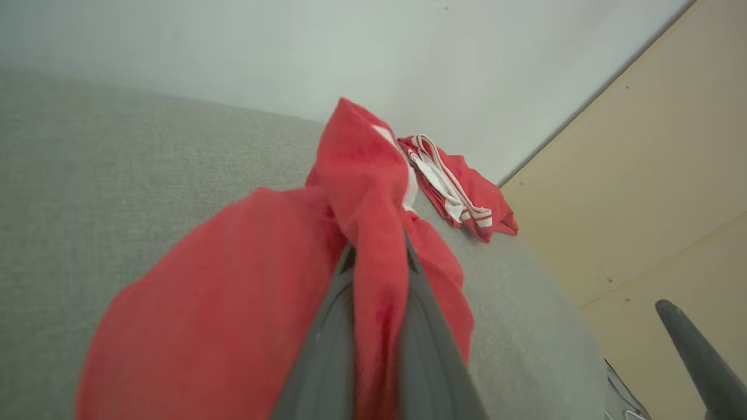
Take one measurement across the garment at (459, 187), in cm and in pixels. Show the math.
True size ≈ 16.6 cm
Endpoints: (419, 134), (492, 232)
Apparent size = √((492 − 419)² + (232 − 134)²) = 122 px
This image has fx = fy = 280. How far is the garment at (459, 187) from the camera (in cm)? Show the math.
Distance from the camera = focal length × true size ÷ apparent size = 280 × 16.6 ÷ 122 = 38.1 cm
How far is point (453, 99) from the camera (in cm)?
67.5
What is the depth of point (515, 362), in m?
0.265
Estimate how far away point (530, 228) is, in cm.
113.4
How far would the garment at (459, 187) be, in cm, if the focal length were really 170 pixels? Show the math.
Distance from the camera = focal length × true size ÷ apparent size = 170 × 16.6 ÷ 122 = 23.1 cm
